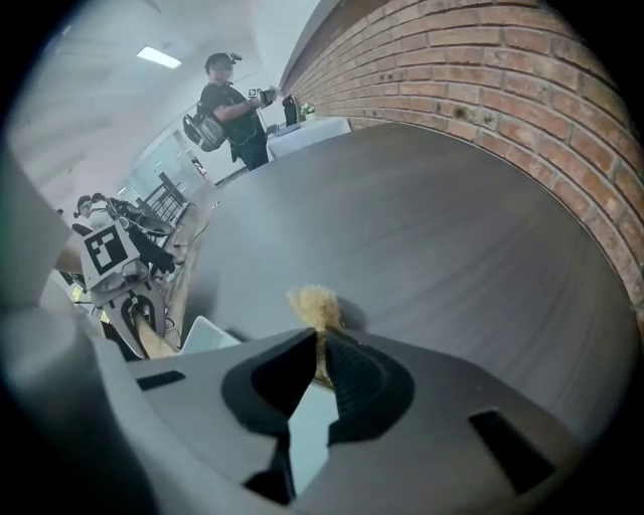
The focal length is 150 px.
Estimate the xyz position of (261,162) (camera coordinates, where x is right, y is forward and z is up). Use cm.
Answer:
(-46.1, 104.7, 71.3)

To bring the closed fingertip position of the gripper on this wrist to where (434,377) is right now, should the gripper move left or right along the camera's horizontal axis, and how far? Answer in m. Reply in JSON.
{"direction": "right", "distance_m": 0.049}

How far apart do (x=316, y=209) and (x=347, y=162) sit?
18.8 cm

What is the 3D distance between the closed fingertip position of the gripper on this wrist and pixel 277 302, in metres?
0.08

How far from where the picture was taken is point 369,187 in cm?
25.3

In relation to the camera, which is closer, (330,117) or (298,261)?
(298,261)

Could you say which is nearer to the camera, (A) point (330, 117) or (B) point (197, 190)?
(A) point (330, 117)

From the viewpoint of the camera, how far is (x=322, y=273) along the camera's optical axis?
178mm

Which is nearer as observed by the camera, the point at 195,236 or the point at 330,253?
the point at 330,253

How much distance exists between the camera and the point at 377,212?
8.31 inches

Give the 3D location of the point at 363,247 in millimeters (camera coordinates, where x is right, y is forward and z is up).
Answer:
(53, 182, 7)

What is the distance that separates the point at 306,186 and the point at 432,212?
0.815 ft

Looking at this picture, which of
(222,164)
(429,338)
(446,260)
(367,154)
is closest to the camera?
(429,338)

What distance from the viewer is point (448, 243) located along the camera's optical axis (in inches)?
5.88

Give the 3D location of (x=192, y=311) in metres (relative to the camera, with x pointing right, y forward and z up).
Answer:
(-0.213, 0.202, -0.097)

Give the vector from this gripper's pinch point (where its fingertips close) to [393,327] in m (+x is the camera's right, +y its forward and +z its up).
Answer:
(0.074, 0.015, -0.014)

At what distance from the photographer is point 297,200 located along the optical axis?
0.958 feet

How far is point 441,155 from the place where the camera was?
0.27m

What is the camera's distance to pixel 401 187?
0.755 feet

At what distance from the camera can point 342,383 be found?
8.3 cm

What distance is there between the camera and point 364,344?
0.08m

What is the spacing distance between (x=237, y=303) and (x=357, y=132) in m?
0.69

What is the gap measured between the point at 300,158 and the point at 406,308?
0.51 meters

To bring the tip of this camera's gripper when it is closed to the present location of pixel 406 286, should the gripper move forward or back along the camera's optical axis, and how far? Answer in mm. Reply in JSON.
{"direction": "forward", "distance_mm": 33}

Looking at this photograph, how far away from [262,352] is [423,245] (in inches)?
7.32

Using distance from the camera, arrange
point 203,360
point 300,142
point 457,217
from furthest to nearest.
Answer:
point 300,142, point 457,217, point 203,360

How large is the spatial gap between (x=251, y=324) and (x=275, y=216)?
7.63 inches
